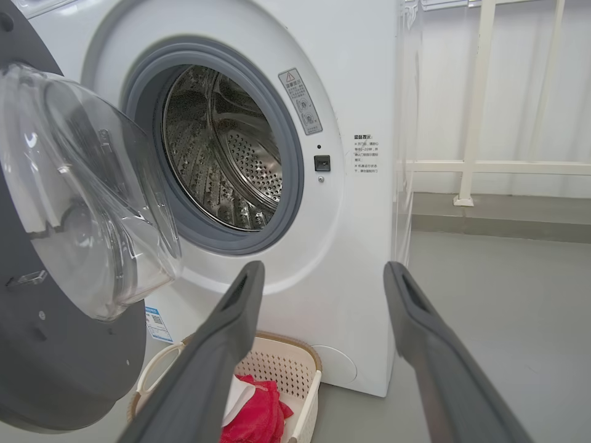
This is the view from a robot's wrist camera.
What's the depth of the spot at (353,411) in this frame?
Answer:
56.4 cm
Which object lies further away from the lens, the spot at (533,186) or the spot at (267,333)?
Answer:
The spot at (533,186)
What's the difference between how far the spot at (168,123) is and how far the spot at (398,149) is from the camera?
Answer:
24.7 cm
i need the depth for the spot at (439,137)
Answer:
127.5 cm
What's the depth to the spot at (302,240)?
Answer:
50.0 cm
